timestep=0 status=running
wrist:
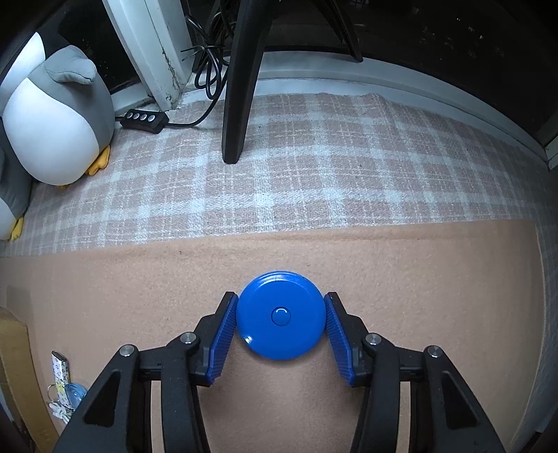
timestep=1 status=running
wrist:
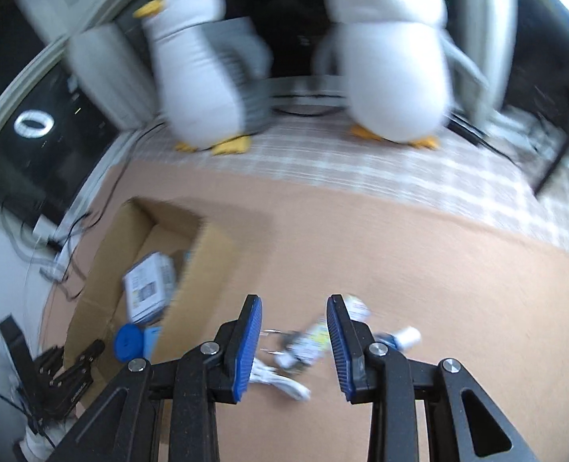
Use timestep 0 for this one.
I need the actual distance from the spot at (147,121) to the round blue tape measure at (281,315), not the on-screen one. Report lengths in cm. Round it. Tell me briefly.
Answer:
approx 21 cm
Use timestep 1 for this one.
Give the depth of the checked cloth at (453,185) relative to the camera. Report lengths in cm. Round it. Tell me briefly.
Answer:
About 22 cm.
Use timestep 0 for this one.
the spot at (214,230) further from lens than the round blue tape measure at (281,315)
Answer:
Yes
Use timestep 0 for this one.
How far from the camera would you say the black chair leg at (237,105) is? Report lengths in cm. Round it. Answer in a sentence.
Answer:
It's roughly 11 cm from the lens.
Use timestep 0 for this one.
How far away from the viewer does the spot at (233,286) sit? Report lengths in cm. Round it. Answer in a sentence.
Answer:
That's 13 cm.
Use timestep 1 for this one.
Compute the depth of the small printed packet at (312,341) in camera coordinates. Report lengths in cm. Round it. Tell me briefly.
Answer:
18 cm from the camera.
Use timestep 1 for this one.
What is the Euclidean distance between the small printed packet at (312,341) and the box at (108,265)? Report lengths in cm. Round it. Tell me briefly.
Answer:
About 27 cm apart.
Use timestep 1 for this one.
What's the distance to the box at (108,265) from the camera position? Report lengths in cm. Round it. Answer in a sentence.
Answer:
The depth is 26 cm.
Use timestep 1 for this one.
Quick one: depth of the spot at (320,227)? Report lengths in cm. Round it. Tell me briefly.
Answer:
Depth: 24 cm.
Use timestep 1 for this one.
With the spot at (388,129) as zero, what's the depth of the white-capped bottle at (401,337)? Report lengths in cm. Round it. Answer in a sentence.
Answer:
I'd say -7 cm.
